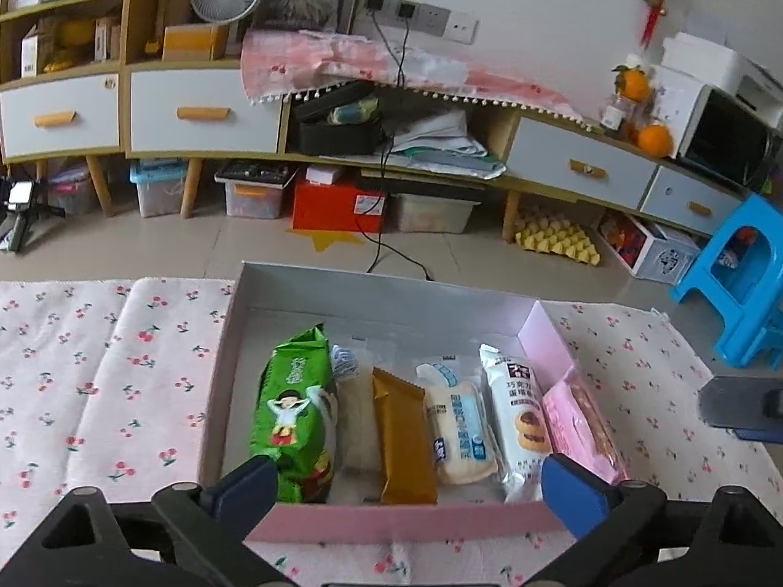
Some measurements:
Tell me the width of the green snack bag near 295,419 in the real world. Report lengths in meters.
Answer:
Approximately 0.042 m.
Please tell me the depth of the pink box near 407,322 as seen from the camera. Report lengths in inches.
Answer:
About 14.8 in from the camera.
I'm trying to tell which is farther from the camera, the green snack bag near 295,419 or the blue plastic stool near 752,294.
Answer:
The blue plastic stool is the more distant one.
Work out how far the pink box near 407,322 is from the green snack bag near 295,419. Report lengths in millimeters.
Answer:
Somewhere around 175 mm.
